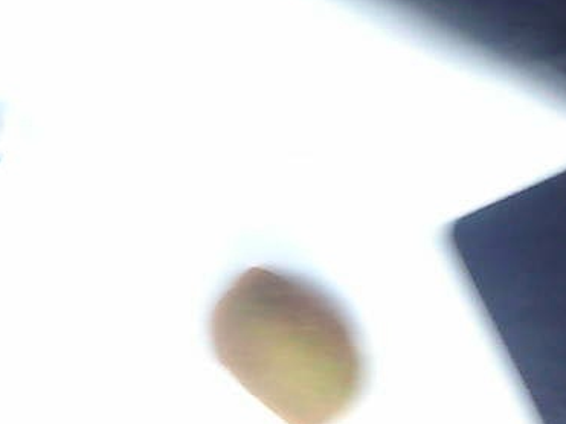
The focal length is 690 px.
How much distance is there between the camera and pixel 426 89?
0.307 metres

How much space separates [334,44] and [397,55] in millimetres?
28

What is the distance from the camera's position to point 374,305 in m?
0.299

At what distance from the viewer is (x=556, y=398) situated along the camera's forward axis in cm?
29.8

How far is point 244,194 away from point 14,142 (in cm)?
10.3

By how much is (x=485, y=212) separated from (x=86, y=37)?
19.2cm

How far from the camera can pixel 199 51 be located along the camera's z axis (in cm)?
30.6

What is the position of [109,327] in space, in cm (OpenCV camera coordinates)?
(-7.4, 4.9, 29.7)

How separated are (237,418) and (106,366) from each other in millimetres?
60

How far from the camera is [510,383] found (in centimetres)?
29.8

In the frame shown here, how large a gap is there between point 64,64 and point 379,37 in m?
0.140

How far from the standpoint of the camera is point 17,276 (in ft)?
0.976

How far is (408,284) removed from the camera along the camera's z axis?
0.985ft

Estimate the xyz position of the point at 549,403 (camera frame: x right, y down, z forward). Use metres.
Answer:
(0.113, 0.081, 0.298)

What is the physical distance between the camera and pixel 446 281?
30.1cm

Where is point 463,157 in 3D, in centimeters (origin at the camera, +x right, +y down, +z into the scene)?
(7.9, -2.4, 30.5)

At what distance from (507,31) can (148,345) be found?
0.205m

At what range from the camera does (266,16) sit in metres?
0.308
